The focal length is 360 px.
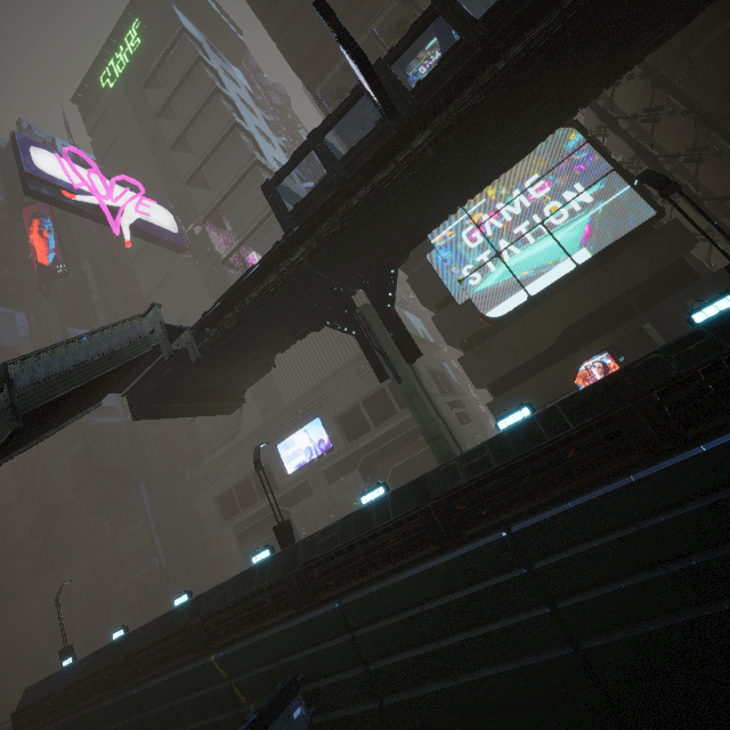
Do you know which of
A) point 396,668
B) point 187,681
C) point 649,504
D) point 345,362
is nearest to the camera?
point 649,504

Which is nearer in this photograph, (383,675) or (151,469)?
(383,675)

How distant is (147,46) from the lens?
4684 centimetres

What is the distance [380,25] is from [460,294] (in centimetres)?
2168

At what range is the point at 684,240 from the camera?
16.8 meters

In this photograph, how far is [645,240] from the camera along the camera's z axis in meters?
17.5

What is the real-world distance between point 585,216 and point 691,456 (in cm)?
1471

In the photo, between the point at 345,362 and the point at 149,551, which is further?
the point at 149,551

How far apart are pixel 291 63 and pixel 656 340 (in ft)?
106

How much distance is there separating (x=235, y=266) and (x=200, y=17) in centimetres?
4026

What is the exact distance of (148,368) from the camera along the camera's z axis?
56.1 ft

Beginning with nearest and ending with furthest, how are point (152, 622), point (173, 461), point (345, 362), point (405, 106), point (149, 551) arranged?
point (405, 106) < point (152, 622) < point (345, 362) < point (149, 551) < point (173, 461)

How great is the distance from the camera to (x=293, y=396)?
32.0 metres

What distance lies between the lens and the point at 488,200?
20719 mm

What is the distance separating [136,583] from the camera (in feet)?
125

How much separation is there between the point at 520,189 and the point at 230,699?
26.4 m

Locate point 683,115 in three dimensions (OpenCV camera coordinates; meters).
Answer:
(15.41, -12.05, 17.64)

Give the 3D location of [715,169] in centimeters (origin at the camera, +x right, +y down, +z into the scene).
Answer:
(1974, -1101, 2055)

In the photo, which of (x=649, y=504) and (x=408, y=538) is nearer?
(x=649, y=504)

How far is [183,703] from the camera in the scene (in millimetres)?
14414

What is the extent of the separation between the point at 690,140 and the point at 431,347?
22.6m

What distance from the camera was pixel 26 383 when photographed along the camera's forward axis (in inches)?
424

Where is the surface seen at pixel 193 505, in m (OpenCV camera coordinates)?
(-18.97, 15.57, 40.34)
